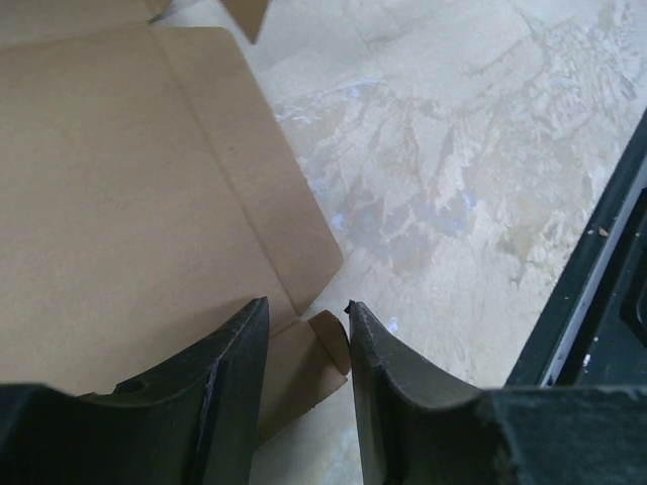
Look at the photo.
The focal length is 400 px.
Q: distance camera pixel (322, 75)
A: 189 mm
Q: How far from pixel (439, 110) is pixel (552, 71)?
A: 125 mm
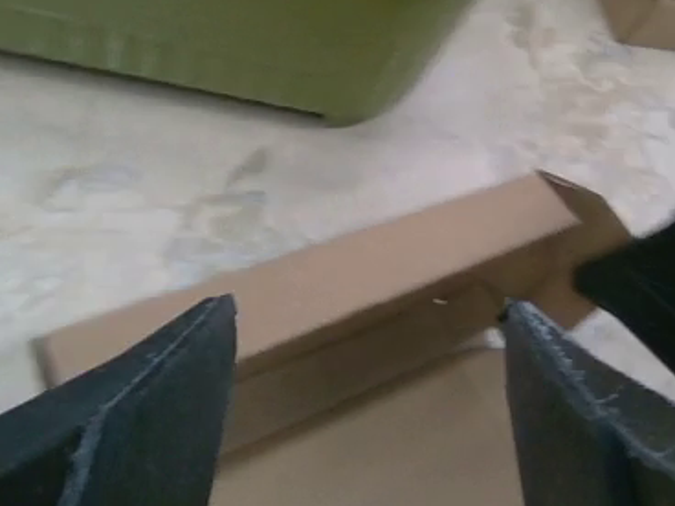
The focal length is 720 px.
Q: distance camera pixel (470, 248)
A: 264 mm
Q: How far from pixel (244, 30) is pixel (10, 442)?
A: 287 mm
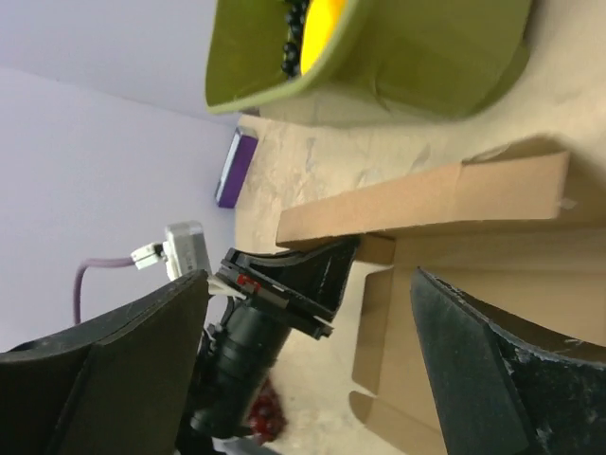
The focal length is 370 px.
Q: distance camera pixel (360, 247)
A: 366 mm
Q: How far from pixel (44, 274) is pixel (32, 194)?
A: 155 mm
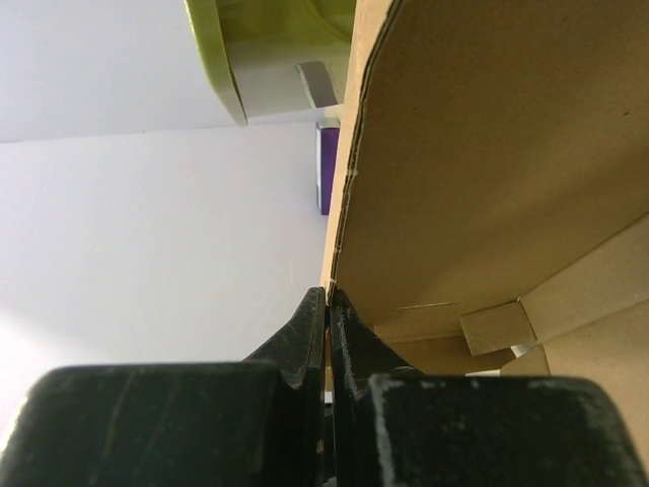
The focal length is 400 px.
Q: distance camera pixel (42, 294)
A: 730 mm
Q: How far from pixel (359, 288) is pixel (484, 88)?
A: 107 mm
